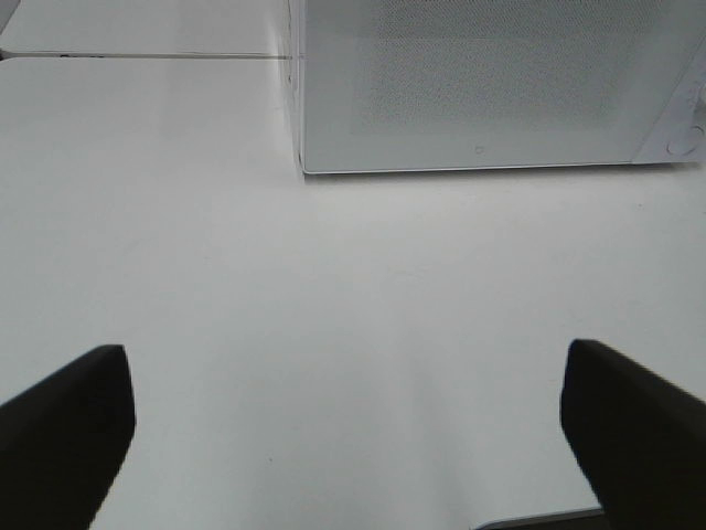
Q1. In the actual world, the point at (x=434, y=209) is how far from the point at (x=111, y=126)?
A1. 352 millimeters

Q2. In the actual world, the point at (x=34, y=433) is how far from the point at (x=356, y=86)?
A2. 408 millimeters

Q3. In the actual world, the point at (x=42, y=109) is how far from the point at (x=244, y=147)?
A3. 228 millimeters

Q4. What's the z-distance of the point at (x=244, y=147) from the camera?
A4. 575 millimeters

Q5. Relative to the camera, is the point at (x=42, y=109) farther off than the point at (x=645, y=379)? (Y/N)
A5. Y

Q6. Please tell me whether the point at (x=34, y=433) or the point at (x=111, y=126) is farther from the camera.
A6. the point at (x=111, y=126)

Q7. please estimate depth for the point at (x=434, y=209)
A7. 529 millimeters

